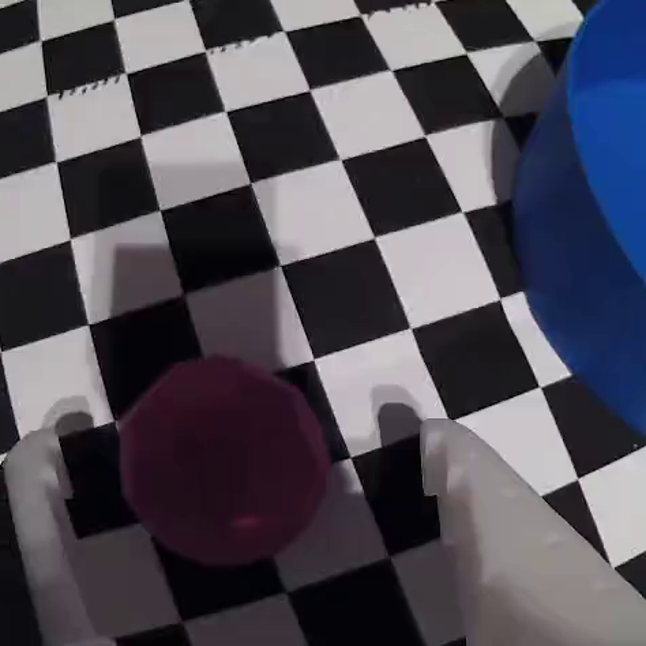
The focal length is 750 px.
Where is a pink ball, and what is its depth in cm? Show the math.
Position in the image: (224, 454)
Edge pixels: (151, 388), (296, 533)
Apparent size = sqrt((296 - 151)^2 + (533 - 388)^2) = 205 px
True size: about 3.2 cm
Distance from the camera = focal length * true size / apparent size = 750 * 3.2 / 205 = 11.7 cm
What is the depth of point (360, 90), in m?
0.166
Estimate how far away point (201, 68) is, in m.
0.165
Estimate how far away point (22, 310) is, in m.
0.140
